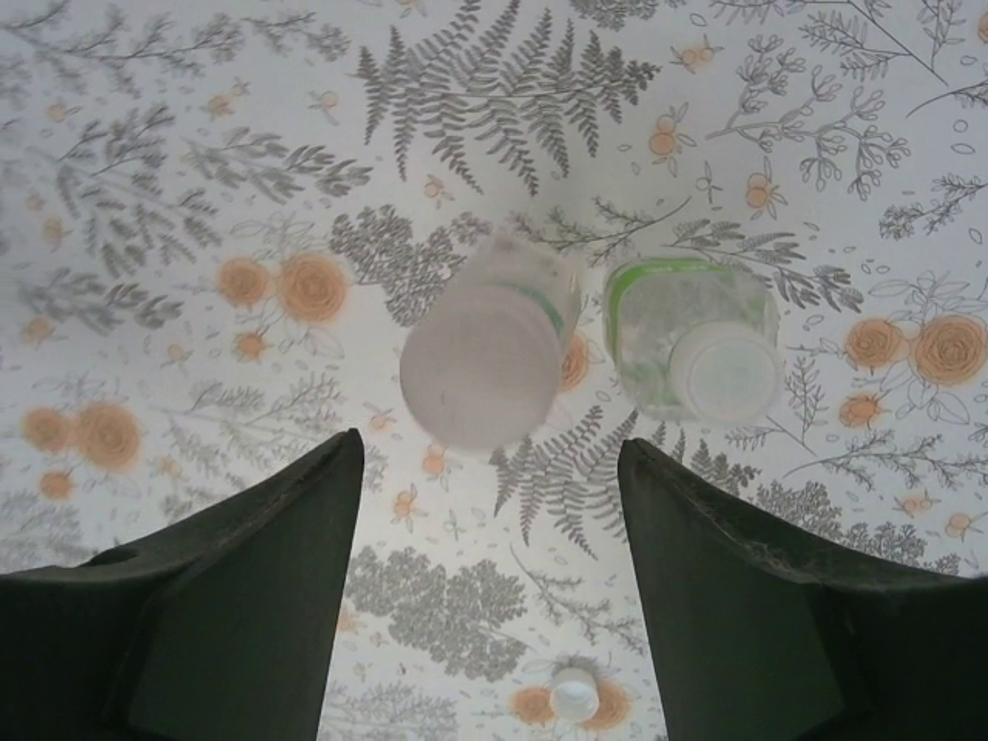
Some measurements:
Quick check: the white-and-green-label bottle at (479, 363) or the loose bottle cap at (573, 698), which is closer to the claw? The white-and-green-label bottle
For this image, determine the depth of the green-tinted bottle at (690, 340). 188 mm
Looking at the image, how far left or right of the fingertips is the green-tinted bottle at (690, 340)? 62 mm right
